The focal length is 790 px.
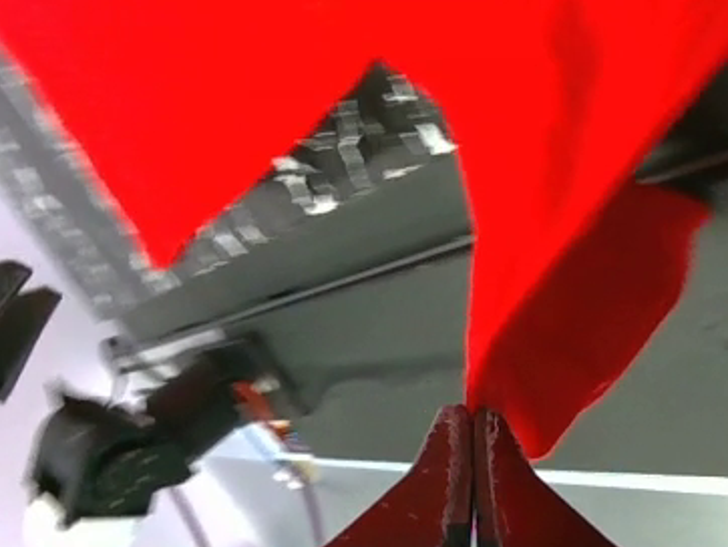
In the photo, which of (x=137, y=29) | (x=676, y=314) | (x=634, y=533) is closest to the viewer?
(x=676, y=314)

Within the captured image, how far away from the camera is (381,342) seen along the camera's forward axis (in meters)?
0.44

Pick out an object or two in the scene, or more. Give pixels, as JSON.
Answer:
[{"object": "red cloth", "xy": [576, 316]}]

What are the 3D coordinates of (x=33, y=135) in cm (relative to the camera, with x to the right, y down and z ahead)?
(-25.5, -10.6, 66.7)

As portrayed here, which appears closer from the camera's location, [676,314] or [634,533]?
[676,314]

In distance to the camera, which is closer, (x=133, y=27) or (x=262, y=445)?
(x=133, y=27)

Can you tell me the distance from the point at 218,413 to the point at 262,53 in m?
0.32

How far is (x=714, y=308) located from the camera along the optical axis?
0.25 m

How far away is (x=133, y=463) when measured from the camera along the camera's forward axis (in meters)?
0.56

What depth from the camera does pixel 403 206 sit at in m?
0.36

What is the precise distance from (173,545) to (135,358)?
0.757 ft

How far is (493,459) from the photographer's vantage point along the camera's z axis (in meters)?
0.11

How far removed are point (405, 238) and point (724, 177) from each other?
16.9cm

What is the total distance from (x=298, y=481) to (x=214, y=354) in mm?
138

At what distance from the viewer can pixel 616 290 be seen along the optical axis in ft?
0.69

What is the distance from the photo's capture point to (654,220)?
0.23 m

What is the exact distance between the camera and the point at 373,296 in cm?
41.8

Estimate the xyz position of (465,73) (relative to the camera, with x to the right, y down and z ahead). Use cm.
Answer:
(3.5, -6.9, 27.4)
